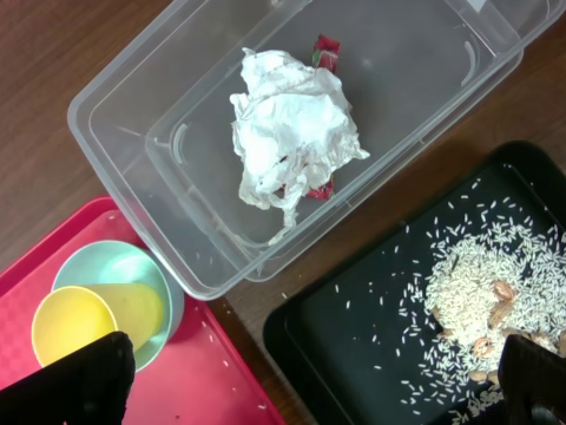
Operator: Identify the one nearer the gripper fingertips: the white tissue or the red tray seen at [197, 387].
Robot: white tissue
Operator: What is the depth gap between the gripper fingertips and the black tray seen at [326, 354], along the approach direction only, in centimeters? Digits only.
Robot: 19.2
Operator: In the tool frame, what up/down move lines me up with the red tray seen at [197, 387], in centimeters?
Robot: 23.5 down
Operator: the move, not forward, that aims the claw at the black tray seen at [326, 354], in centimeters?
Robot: 0.8 to the right and 19.3 down
